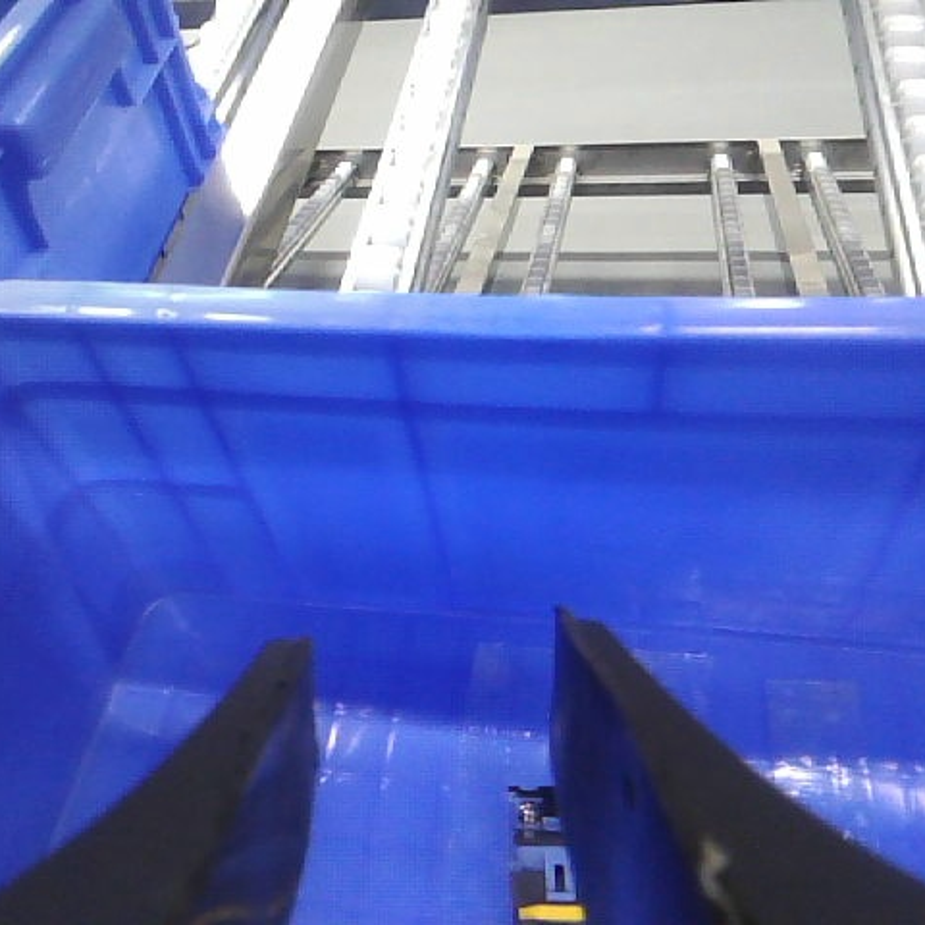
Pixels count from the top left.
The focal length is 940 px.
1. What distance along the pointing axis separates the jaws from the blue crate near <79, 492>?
200 mm.
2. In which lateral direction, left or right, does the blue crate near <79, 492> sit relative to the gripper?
Left.
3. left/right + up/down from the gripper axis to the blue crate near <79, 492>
116 mm left, 59 mm down.
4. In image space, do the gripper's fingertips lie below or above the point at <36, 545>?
Below.
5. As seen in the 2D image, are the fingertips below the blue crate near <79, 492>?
Yes.
